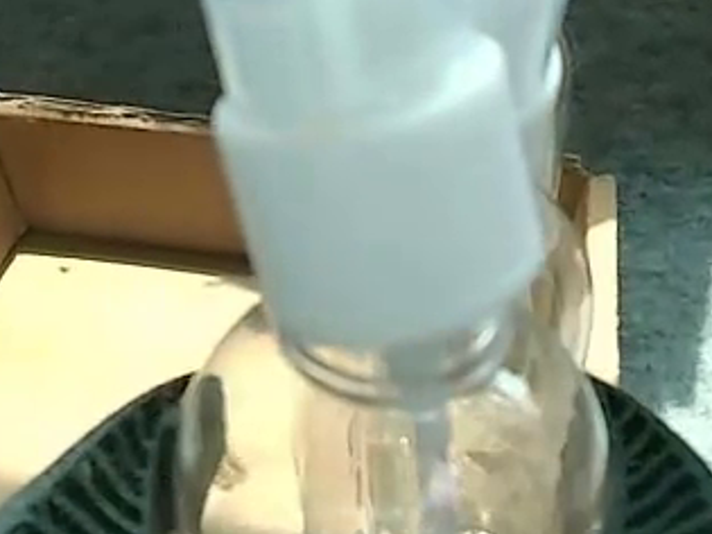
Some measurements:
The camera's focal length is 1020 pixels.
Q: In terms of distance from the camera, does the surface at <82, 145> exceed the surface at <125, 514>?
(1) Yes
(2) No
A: (1)
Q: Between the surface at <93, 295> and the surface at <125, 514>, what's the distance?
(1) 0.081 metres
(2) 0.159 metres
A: (2)
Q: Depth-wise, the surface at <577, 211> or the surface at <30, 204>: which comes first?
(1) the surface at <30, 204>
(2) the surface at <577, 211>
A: (2)
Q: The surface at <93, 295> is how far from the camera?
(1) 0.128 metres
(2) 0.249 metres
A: (2)
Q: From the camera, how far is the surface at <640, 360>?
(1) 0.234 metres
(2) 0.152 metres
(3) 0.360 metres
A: (1)
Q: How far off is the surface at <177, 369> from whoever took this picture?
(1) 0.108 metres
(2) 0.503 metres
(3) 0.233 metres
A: (3)
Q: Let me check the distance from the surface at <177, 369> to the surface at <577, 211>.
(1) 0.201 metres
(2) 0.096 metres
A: (2)
